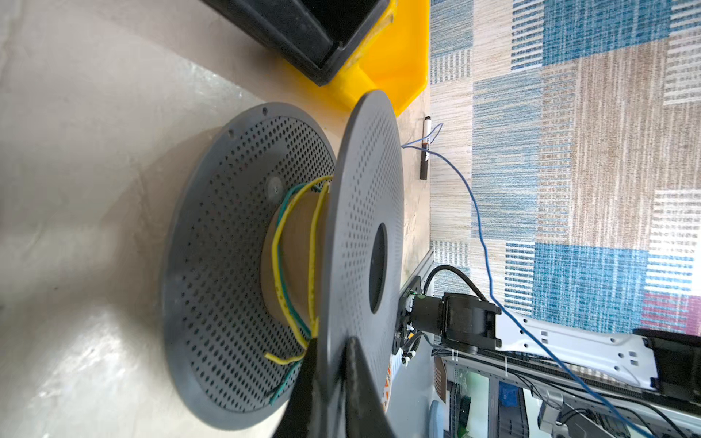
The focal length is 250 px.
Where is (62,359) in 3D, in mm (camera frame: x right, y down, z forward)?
(-107, 55, 96)

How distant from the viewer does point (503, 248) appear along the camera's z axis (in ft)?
2.19

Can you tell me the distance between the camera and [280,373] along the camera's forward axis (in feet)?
0.58

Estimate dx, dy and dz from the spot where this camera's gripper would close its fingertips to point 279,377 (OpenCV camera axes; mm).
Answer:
(-39, 59, 80)

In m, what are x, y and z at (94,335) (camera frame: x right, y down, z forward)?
(-0.102, 0.050, 0.104)

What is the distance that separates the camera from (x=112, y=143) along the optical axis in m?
0.11

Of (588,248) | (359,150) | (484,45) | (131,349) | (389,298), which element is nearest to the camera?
(359,150)

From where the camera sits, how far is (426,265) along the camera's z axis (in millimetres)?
674

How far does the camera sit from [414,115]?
52.1 cm

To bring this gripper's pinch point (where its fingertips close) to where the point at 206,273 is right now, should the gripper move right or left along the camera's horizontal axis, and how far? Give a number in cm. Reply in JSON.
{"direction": "left", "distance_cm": 6.6}

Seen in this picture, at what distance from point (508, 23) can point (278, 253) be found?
0.80 meters

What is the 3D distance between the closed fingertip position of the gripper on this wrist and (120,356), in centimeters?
9.9

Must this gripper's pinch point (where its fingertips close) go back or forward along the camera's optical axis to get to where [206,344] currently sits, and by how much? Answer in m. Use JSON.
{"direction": "forward", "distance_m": 0.035}

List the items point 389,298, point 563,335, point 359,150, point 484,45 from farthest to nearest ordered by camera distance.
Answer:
point 484,45
point 563,335
point 389,298
point 359,150

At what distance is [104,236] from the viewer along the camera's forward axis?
10.5 centimetres

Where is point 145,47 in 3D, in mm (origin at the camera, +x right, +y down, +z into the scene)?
(-90, -73, 116)

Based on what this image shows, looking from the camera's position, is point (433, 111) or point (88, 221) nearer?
point (88, 221)

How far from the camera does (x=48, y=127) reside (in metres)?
0.09

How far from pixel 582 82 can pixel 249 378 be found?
0.81 meters

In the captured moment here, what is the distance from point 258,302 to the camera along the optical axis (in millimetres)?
156

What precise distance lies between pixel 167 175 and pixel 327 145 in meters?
0.13

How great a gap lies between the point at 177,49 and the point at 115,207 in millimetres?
81

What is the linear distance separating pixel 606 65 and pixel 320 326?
810mm

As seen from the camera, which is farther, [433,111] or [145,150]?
[433,111]

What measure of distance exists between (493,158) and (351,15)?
2.096 ft

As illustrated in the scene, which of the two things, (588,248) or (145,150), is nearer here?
(145,150)

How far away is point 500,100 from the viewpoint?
63.4cm
